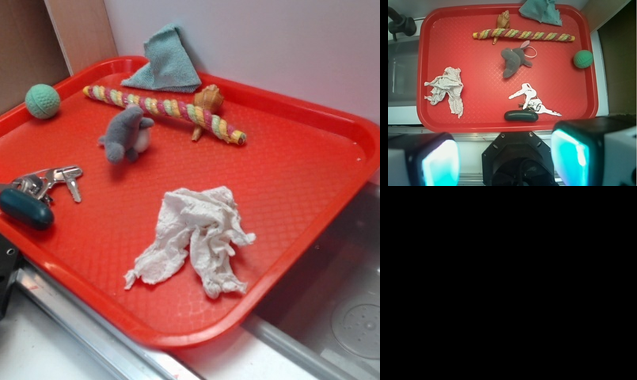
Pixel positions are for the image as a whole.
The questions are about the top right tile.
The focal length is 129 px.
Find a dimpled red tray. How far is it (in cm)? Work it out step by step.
Pixel: (465, 116)
Endpoints: (417, 70), (593, 64)
Size in pixels = sqrt((593 - 417)^2 + (70 - 64)^2) = 176 px
Real size: about 41.9 cm
Distance from the camera = focal length * real size / size in pixels = 129 * 41.9 / 176 = 30.7 cm
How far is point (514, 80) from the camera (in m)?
0.306
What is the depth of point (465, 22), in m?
0.317
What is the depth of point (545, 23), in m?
0.316
